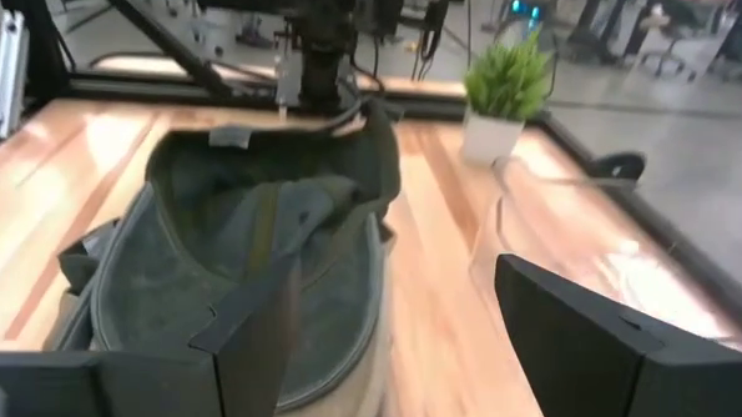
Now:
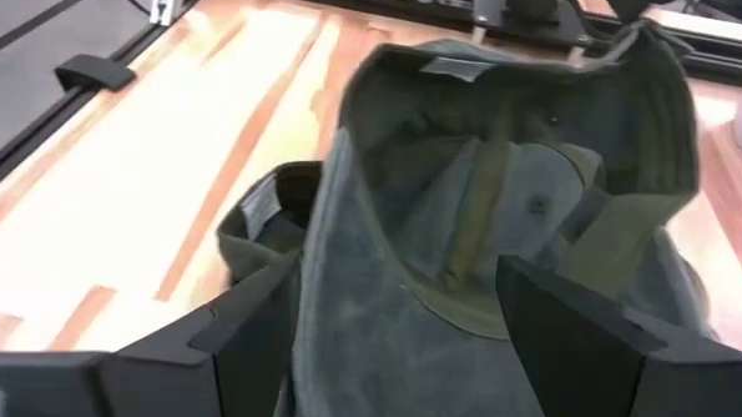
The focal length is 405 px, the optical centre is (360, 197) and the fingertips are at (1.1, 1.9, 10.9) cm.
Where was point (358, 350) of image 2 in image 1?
[147, 305]
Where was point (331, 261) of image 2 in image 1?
[126, 253]
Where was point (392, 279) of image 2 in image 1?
[185, 268]
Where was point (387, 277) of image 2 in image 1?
[180, 267]
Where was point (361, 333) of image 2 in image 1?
[151, 296]
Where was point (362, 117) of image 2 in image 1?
[174, 178]
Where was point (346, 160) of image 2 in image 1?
[146, 198]
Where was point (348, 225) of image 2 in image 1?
[147, 235]
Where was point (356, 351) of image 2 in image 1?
[145, 306]
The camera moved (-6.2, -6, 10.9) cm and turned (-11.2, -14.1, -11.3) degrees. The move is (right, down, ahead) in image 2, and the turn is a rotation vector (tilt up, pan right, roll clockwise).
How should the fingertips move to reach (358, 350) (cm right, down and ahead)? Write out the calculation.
Same point in image 1: (147, 305)
Lens distortion: small
Without the rotation = (147, 305) rotated by (11.2, 14.1, 11.3) degrees = (257, 188)
Parallax in y = 188 - 350 = -162 px
Pixels from centre = 188 - 197 = -9 px
Depth = (focal length × move down - pixels from centre × move ahead) / parallax = (405 × (-6) - (-9) × 10.9) / (-162) = (-2430 - (-98.1)) / (-162) = -2331.9 / (-162) = 14.4 cm
Right of the camera = (x - centre x) × depth / focal length = (358 - 360) × 14.4 / 405 = -0.1 cm
Down from the camera = (y - centre y) × depth / focal length = (350 - 197) × 14.4 / 405 = 5.4 cm
From the fingertips = (right, down, depth) - fingertips = (-0.1, 5.4, 14.4) - (1.1, 1.9, 10.9) = (-1.2, 3.5, 3.5) cm
Would the fingertips close on that exact spot? no
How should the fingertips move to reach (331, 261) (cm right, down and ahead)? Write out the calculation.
Same point in image 1: (126, 253)
Lens distortion: small
Without the rotation = (126, 253) rotated by (11.2, 14.1, 11.3) degrees = (246, 139)
Parallax in y = 139 - 261 = -122 px
Pixels from centre = 139 - 197 = -58 px
Depth = (focal length × move down - pixels from centre × move ahead) / parallax = (405 × (-6) - (-58) × 10.9) / (-122) = (-2430 - (-632.2)) / (-122) = -1797.8 / (-122) = 14.7 cm
Right of the camera = (x - centre x) × depth / focal length = (331 - 360) × 14.7 / 405 = -1.1 cm
Down from the camera = (y - centre y) × depth / focal length = (261 - 197) × 14.7 / 405 = 2.3 cm
From the fingertips = (right, down, depth) - fingertips = (-1.1, 2.3, 14.7) - (1.1, 1.9, 10.9) = (-2.2, 0.4, 3.8) cm
Would the fingertips close on that exact spot? no
